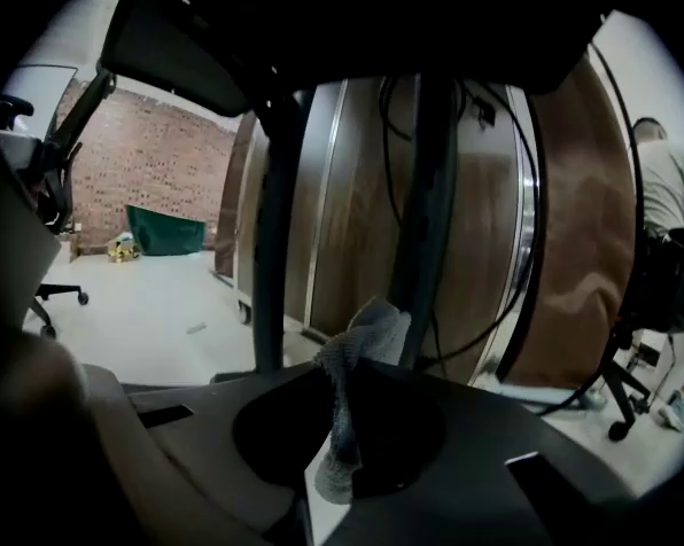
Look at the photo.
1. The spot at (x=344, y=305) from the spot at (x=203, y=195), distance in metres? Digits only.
3.903
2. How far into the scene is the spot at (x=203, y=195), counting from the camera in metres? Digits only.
2.685
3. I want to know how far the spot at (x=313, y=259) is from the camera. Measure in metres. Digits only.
0.401
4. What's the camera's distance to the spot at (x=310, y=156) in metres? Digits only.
0.383
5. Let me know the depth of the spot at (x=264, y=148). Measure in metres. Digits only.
0.482
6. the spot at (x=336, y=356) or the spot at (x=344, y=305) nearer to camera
spot at (x=336, y=356)
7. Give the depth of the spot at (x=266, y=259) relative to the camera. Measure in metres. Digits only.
0.249
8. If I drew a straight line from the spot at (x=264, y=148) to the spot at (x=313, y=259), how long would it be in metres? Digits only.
0.447
